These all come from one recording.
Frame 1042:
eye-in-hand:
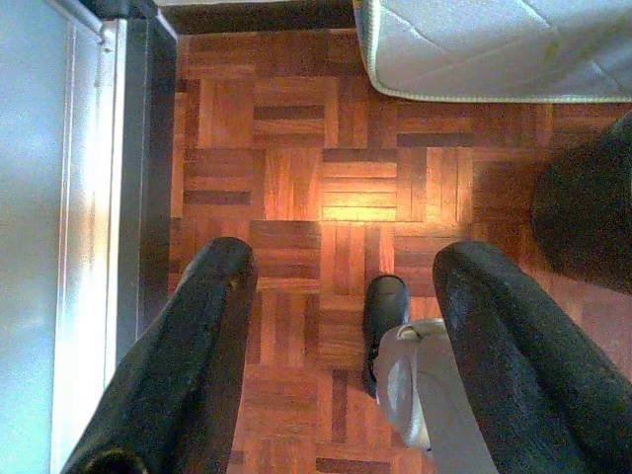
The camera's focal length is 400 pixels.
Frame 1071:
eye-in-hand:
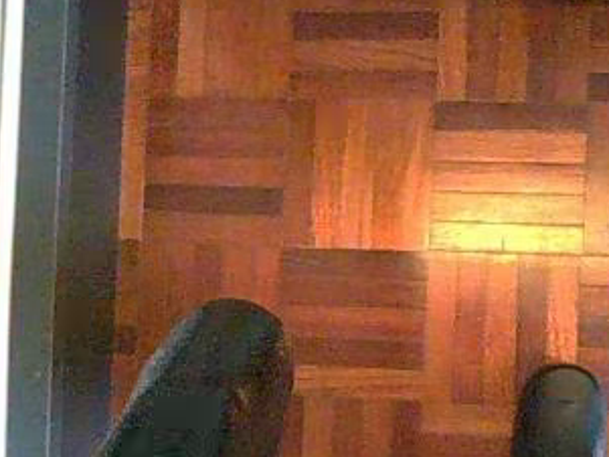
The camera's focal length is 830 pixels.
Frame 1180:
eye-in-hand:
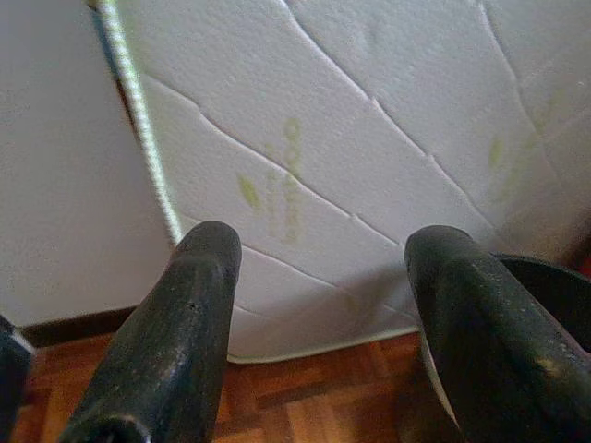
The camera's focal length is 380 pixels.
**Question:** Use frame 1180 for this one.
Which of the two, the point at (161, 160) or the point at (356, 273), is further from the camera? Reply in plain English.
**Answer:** The point at (356, 273) is farther.

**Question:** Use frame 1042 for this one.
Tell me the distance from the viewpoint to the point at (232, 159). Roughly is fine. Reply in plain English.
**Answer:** That's 689mm.

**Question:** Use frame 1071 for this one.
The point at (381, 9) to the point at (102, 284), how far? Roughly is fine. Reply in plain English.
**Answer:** I get 321mm.

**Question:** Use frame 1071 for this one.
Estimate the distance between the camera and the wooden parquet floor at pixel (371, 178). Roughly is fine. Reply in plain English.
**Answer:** About 675mm.

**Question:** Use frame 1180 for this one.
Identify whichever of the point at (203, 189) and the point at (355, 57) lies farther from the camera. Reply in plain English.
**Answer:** The point at (203, 189) is the more distant one.

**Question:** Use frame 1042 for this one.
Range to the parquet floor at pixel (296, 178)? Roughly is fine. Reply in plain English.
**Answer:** Close to 676mm.

